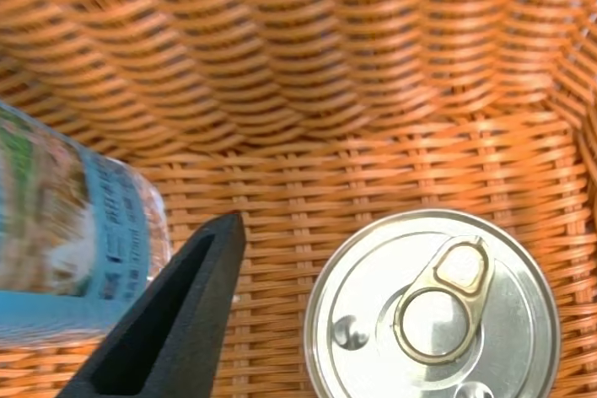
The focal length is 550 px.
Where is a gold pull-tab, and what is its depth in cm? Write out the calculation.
Location: (432, 337)
Edge pixels: (414, 358), (482, 240)
Apparent span = √((482 - 414)² + (358 - 240)²) = 136 px
Physical span ≈ 3.6 cm
Distance = focal length · physical span / apparent span = 550 · 3.6 / 136 = 14.6 cm
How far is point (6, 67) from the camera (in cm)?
15.9
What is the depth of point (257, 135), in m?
0.20
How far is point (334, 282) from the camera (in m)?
0.15
